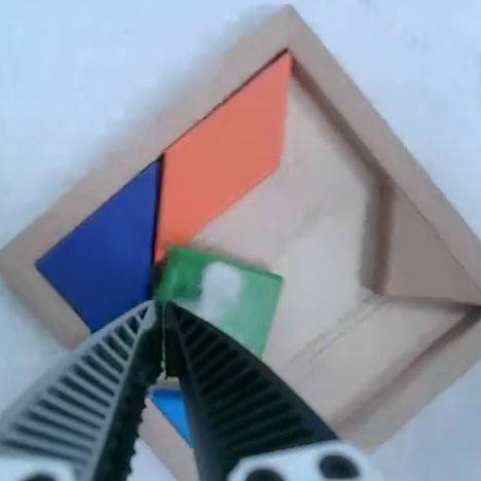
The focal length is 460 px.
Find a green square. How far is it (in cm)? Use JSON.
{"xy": [220, 296], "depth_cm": 14.1}
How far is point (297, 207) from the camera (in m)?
0.150
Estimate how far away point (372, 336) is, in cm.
15.1
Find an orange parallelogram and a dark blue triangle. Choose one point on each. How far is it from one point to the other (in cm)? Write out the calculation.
Orange parallelogram: at (226, 157), depth ≈ 14.4 cm
Dark blue triangle: at (107, 260), depth ≈ 14.1 cm
Offset in the image plane ≈ 4.8 cm
Depth offset = 14.4 - 14.1 = 0.3 cm
Total distance = √(offset in the image plane² + depth offset²) = √(4.8² + 0.3²) = 4.8 cm
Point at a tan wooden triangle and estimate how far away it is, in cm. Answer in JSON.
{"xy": [415, 260], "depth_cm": 14.9}
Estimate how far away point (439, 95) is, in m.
0.153
